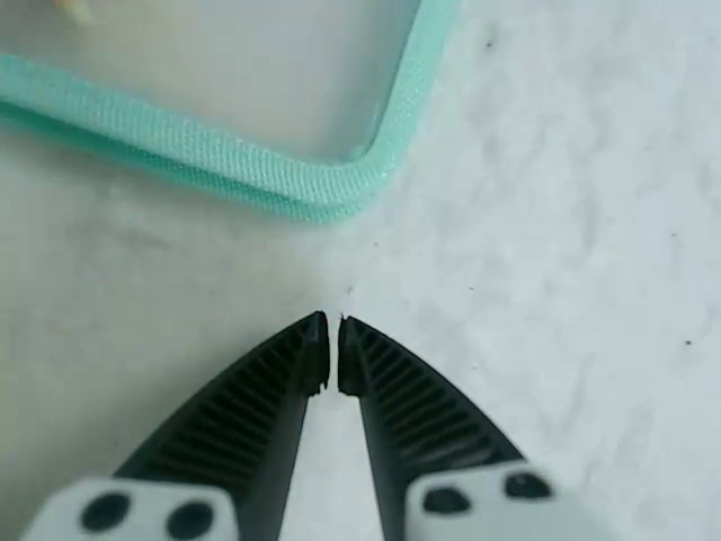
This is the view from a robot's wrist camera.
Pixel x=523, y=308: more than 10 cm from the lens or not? yep
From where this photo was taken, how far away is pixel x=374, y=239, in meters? 0.171 m
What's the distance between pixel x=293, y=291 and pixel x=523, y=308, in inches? 3.3 in
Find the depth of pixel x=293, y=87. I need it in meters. 0.161 m
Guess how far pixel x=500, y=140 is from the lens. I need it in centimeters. 18.5 cm
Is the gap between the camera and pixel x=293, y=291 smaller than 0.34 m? yep
